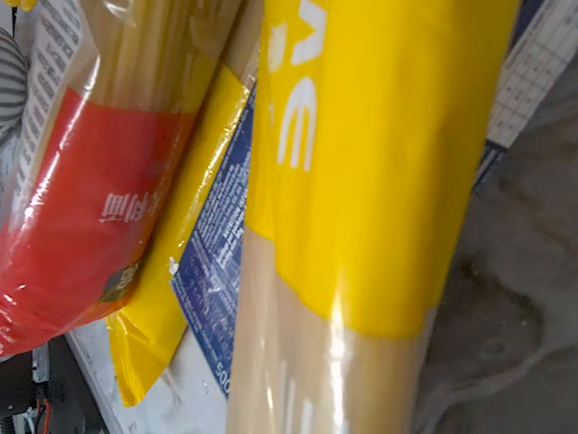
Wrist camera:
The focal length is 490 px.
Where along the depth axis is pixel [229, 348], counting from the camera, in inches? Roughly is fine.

6 inches

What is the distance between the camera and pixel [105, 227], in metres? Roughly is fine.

0.18 metres

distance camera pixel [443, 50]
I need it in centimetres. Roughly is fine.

6 centimetres

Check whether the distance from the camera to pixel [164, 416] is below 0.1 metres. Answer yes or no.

no

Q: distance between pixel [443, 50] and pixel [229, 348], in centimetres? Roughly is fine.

12 centimetres

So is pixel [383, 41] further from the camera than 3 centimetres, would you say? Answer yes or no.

yes

